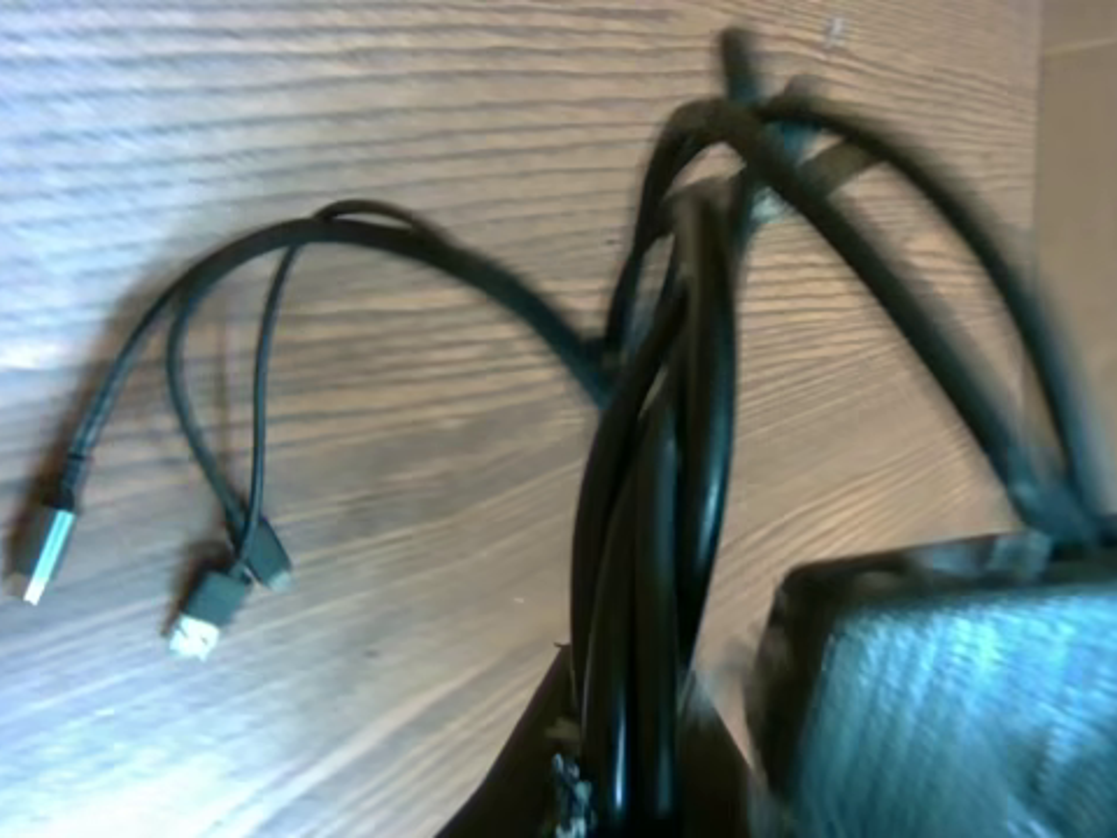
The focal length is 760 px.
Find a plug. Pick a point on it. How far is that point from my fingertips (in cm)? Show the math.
Where the fingertips would meet: at (629, 687), depth ≈ 9.5 cm
Plug: at (212, 601), depth ≈ 24.8 cm
Ahead = object depth − fingertip depth = 24.8 − 9.5 = 15.3 cm
Right of the fingertips ≈ -13.9 cm
Down from the fingertips ≈ 2.6 cm
Total distance = √(ahead² + right² + down²) = √(15.3² + (-13.9)² + 2.6²) = 20.8 cm
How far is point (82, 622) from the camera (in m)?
0.227
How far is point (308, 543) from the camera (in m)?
0.272
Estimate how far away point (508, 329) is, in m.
0.321
